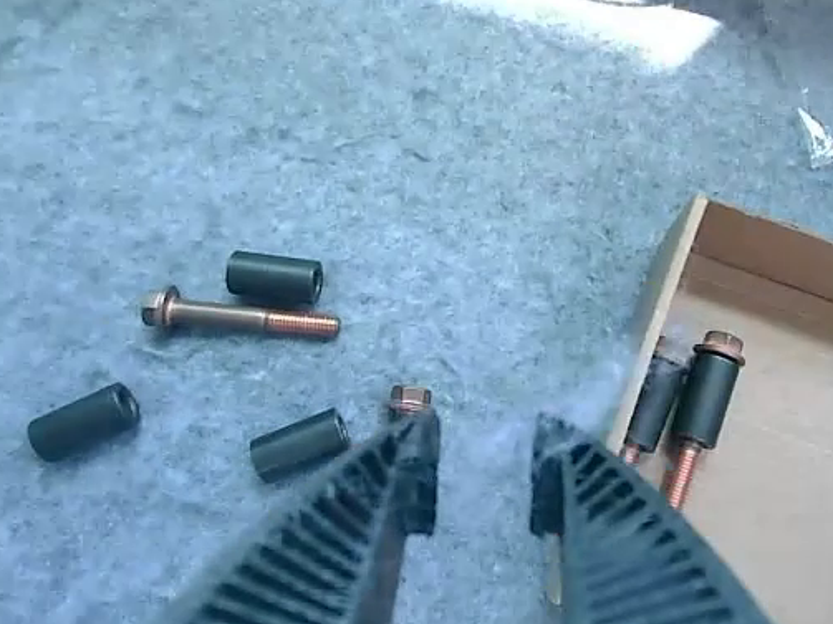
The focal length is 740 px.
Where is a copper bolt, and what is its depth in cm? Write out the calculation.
Position in the image: (166, 307)
Opposite edges: (143, 305), (338, 319)
Span in pixels = √((338 - 143)² + (319 - 305)²) = 196 px
True span ≈ 7.4 cm
Distance = focal length · true span / span in pixels = 740 · 7.4 / 196 = 27.9 cm
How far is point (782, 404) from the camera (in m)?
0.302
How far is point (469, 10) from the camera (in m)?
0.347
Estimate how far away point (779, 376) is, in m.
0.305
